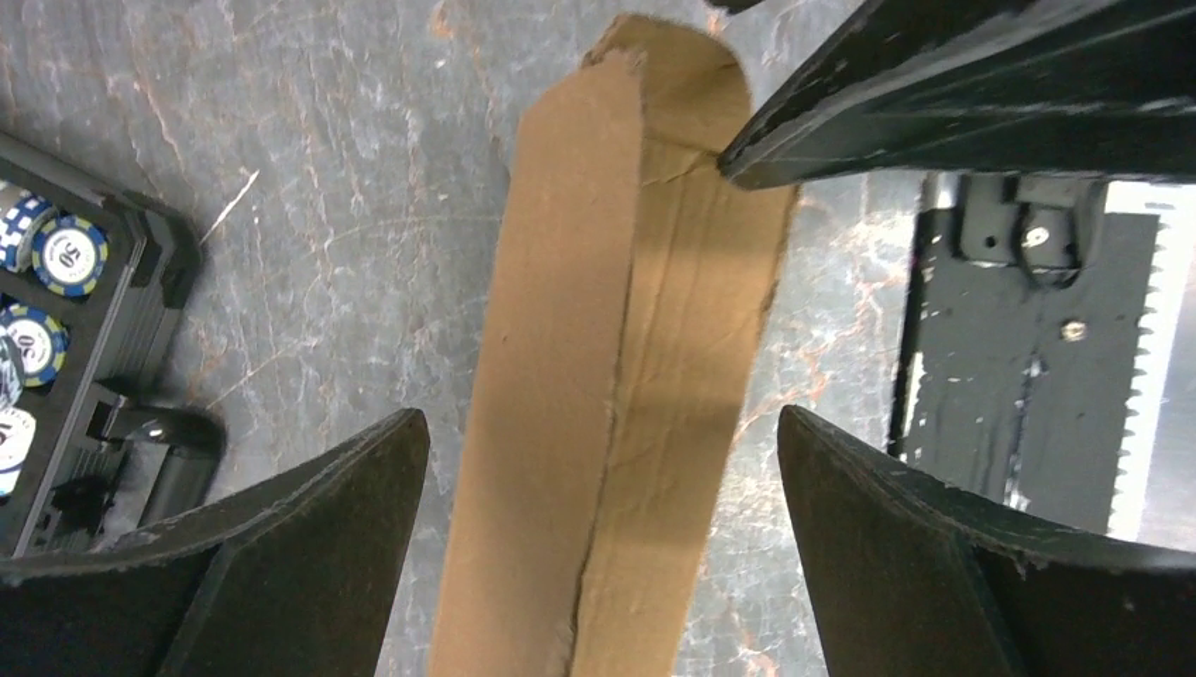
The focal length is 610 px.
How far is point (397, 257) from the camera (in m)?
0.346
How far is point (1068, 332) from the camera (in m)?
0.316
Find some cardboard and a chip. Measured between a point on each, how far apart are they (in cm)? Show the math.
Cardboard: pixel (674, 257), depth: about 13.0 cm
Chip: pixel (68, 240), depth: about 30.4 cm
Gap in the image plane: about 28.8 cm
Depth gap = 30.4 - 13.0 = 17.4 cm
Total distance = sqrt(gap in the image plane^2 + depth gap^2) = sqrt(28.8^2 + 17.4^2) = 33.6 cm
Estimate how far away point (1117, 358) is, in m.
0.318
